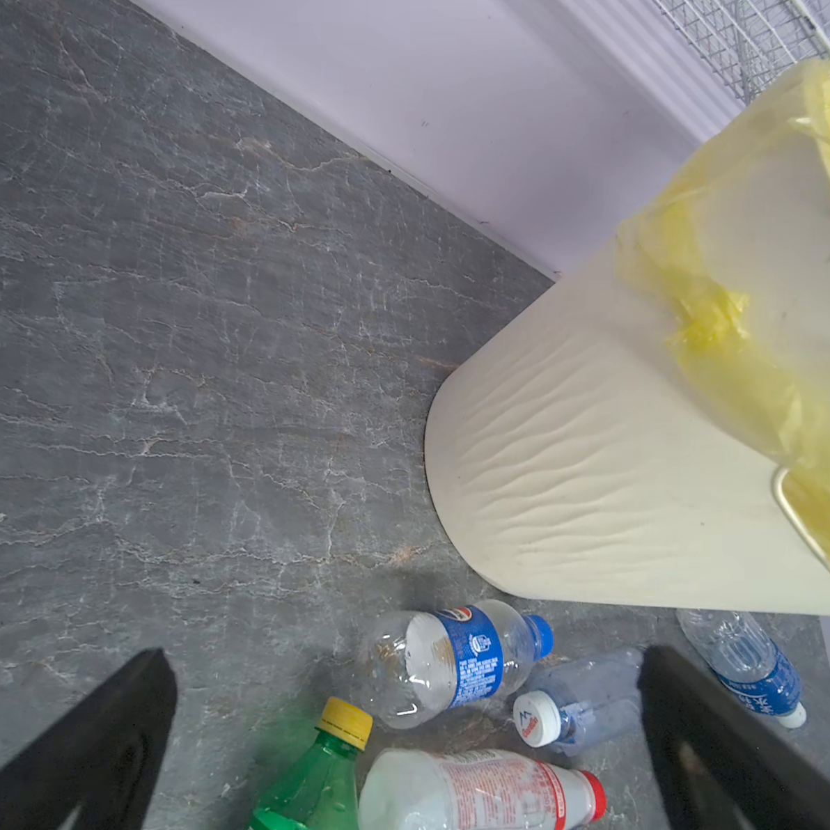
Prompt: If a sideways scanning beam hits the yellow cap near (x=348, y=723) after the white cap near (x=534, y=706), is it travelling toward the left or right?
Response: Left.

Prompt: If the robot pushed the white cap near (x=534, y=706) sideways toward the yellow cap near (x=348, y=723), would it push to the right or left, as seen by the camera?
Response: Left.

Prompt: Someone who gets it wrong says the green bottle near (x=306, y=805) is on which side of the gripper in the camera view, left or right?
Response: Right.

